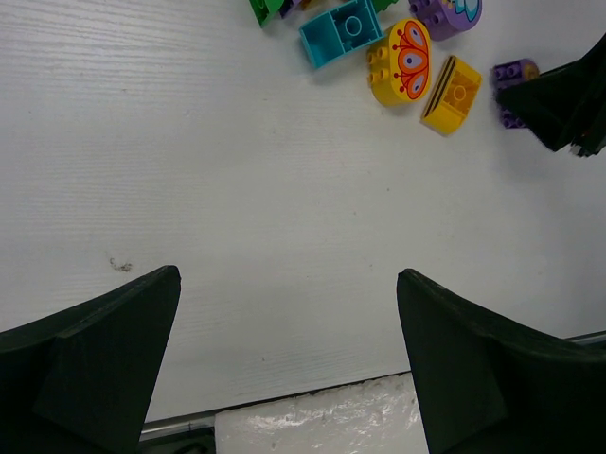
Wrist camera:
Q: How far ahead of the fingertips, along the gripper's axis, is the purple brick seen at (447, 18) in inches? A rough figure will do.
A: 9 inches
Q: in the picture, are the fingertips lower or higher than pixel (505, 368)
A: higher
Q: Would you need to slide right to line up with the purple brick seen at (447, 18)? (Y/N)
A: Y
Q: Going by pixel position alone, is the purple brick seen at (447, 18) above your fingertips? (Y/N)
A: Y
